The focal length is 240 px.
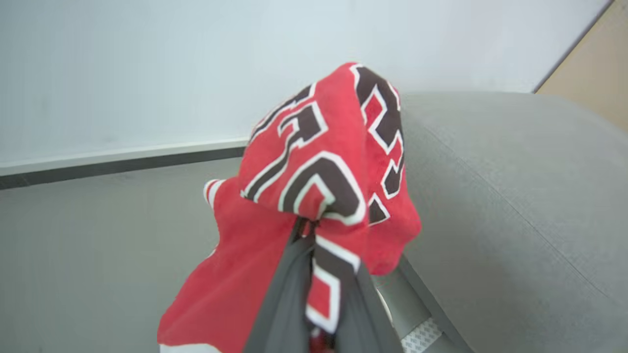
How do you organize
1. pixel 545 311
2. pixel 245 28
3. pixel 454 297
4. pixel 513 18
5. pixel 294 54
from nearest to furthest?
pixel 545 311 → pixel 454 297 → pixel 245 28 → pixel 294 54 → pixel 513 18

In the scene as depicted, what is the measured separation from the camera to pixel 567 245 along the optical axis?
0.328m

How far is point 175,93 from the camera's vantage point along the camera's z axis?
517mm

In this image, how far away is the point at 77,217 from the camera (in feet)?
1.659

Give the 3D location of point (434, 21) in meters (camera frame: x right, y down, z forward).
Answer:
(0.357, -0.493, 0.688)

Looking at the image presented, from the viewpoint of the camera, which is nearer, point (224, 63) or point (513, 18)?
point (224, 63)

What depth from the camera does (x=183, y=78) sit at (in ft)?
1.653

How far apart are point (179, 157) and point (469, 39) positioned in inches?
39.71

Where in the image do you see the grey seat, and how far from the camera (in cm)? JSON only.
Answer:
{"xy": [515, 195], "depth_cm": 37.7}

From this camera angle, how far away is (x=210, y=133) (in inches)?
24.75

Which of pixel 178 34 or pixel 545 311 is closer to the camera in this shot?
pixel 545 311

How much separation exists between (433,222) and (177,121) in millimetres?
602

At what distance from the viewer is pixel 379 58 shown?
702 mm

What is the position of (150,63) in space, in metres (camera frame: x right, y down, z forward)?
(-0.324, -0.244, 0.457)

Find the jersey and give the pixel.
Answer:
(319, 166)

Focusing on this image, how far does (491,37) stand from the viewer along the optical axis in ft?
2.745

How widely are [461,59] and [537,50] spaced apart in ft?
1.727

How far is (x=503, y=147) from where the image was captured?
1.474 feet

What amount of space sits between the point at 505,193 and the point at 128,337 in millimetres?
680
